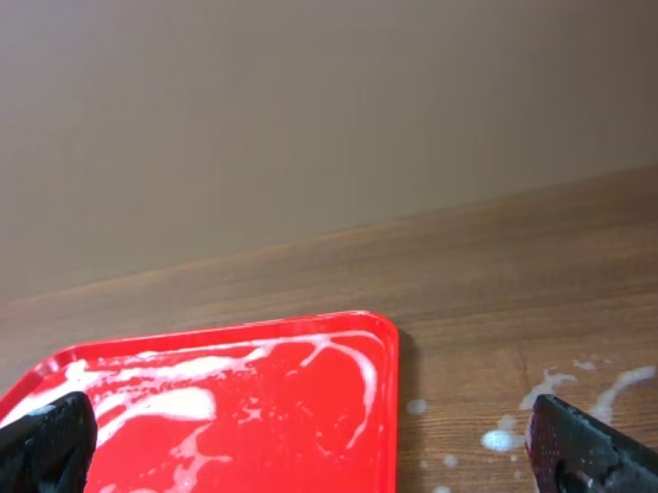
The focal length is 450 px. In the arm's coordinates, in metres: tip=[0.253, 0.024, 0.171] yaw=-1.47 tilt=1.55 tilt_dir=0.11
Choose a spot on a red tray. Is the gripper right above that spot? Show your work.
Red tray: pixel (246, 410)
Going straight down, the gripper lands: below the picture
Offset right in the picture ~ -0.108 m
Offset up in the picture ~ 0.204 m
Picture right, in the arm's axes = (cos(yaw), sin(yaw)) = (cos(-1.47), sin(-1.47)) = (0.101, -0.995)
Picture up, in the arm's axes = (-sin(yaw), cos(yaw)) = (0.995, 0.101)
Move = offset right * picture right + offset up * picture up = -0.108 * (0.101, -0.995) + 0.204 * (0.995, 0.101) = (0.192, 0.128) m
Goal = tip + move = (0.253, 0.024) + (0.192, 0.128) = (0.445, 0.152) m
Distance to move = sqrt(0.192**2 + 0.128**2) = 0.231 m
Lined up (within 0.02 m)? 0.231 >= 0.02, so no
